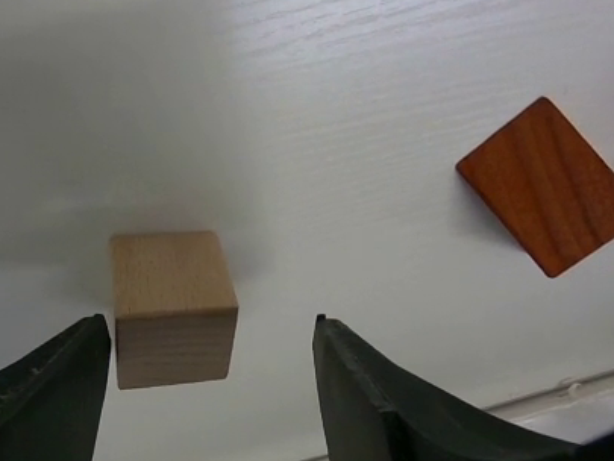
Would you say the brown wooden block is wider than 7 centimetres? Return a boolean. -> false
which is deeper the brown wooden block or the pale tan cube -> Comparing the brown wooden block with the pale tan cube, the object at greater depth is the brown wooden block.
